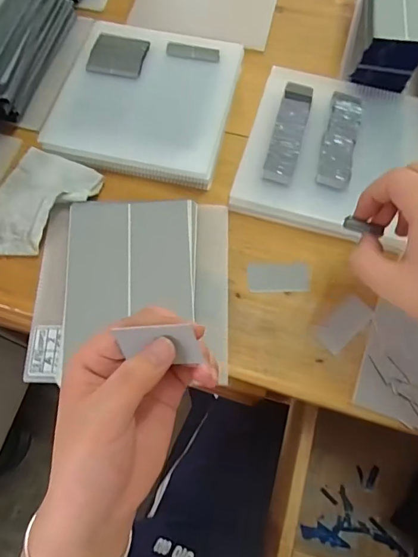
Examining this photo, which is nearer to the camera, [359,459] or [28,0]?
[28,0]

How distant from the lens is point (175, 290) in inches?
13.20

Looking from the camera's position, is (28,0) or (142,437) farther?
(28,0)

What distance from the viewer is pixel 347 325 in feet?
1.098

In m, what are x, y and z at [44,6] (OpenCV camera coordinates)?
(-0.162, -0.268, 0.405)

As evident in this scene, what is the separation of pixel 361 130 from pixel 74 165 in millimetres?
264

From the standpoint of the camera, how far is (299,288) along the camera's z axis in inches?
13.64

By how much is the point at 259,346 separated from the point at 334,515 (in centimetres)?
24.0

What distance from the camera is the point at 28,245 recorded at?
34.6 cm

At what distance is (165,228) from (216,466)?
0.978 ft

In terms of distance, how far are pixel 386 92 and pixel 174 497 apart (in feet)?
1.602

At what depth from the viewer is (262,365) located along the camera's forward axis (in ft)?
1.064

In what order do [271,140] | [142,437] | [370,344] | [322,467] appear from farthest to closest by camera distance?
[322,467], [271,140], [370,344], [142,437]

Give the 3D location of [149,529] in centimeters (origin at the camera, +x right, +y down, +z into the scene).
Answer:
(-6.4, 27.2, 44.5)

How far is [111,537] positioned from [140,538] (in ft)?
0.787

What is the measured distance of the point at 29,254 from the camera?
34.7cm

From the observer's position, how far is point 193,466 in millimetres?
490

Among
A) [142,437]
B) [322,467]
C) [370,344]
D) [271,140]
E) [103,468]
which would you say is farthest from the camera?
[322,467]

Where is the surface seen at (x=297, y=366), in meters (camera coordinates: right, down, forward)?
(0.070, 0.070, 0.326)

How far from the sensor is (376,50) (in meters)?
0.367

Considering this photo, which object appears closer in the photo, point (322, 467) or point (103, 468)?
point (103, 468)

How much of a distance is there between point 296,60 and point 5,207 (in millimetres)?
337

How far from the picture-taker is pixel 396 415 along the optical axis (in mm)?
314
